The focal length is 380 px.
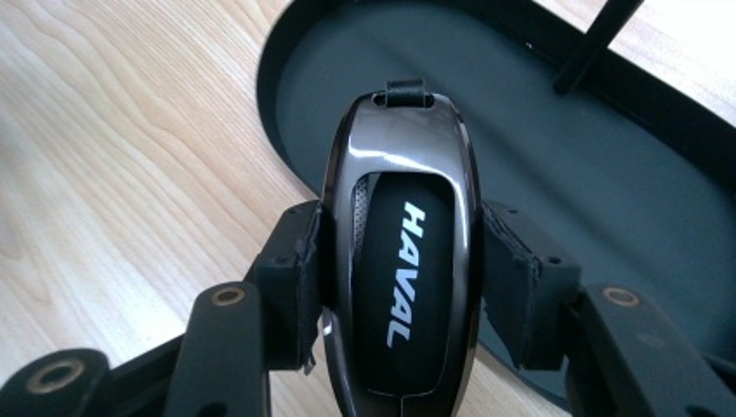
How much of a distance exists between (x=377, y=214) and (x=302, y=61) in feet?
0.632

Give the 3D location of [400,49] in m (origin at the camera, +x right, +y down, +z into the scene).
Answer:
(0.021, -0.100, 0.238)

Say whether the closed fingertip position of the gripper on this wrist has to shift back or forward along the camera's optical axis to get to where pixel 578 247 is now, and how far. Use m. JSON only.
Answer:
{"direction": "forward", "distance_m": 0.087}

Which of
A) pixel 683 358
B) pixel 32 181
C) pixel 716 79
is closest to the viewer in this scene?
pixel 683 358

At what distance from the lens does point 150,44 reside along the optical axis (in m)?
0.265

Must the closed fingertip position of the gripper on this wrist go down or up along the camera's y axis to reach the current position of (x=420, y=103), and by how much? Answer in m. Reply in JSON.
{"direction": "up", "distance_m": 0.031}

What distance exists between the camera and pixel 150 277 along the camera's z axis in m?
0.230

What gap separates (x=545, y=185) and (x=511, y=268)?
0.153 m

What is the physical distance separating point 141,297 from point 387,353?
0.666 ft

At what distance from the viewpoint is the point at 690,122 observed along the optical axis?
18.6cm

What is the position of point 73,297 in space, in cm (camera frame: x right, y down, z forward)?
(-18.3, 5.6, 23.4)

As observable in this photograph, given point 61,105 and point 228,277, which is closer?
point 228,277

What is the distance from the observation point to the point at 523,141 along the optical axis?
21.5cm

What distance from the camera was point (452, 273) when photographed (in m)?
0.083

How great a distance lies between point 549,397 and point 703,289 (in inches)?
3.74

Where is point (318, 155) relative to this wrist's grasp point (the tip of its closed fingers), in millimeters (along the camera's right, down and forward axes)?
(-39, -39, 118)

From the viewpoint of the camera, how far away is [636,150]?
20.5cm

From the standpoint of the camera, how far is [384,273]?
8.4cm

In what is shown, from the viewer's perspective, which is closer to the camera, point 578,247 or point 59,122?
point 578,247

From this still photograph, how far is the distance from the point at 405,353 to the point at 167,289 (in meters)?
0.193

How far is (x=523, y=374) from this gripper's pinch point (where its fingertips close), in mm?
131

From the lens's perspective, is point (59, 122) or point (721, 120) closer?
point (721, 120)

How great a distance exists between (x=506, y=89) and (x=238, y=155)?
168 millimetres

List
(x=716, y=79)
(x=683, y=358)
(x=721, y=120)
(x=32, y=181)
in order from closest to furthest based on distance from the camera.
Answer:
(x=683, y=358) → (x=721, y=120) → (x=716, y=79) → (x=32, y=181)

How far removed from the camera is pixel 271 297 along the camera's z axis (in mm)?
69

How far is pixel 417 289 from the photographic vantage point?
0.084 meters

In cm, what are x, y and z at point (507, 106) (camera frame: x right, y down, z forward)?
(8.2, -5.9, 22.0)
